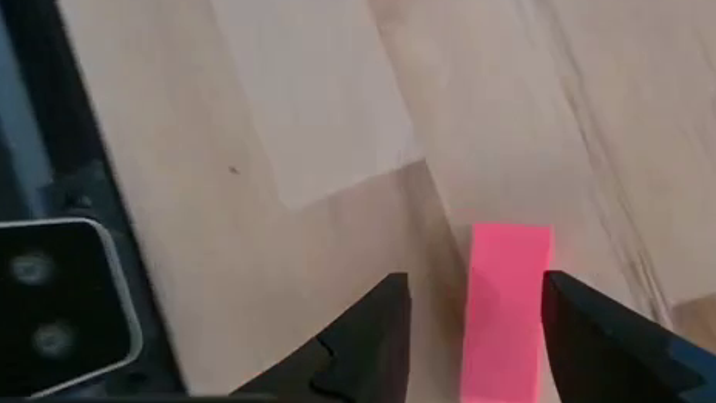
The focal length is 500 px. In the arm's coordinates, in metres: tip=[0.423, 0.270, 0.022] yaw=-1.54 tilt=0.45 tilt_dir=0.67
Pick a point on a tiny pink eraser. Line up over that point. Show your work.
Tiny pink eraser: at (506, 318)
Where the gripper would land: (493, 282)
Gap right in the image ≈ 0.004 m
Gap up in the image ≈ -0.009 m
Image right, in the arm's axes = (cos(yaw), sin(yaw)) = (cos(-1.54), sin(-1.54)) = (0.031, -1.000)
Image up, in the arm's axes = (-sin(yaw), cos(yaw)) = (1.000, 0.031)
Move = gap right * image right + gap up * image up = 0.004 * (0.031, -1.000) + (-0.009) * (1.000, 0.031) = (-0.009, -0.004) m
Goal = tip + move = (0.423, 0.270) + (-0.009, -0.004) = (0.414, 0.266) m
Distance to move = sqrt((-0.009)^2 + (-0.004)^2) = 0.010 m
Lined up before the move (within 0.02 m)? 0.010 < 0.02, so yes
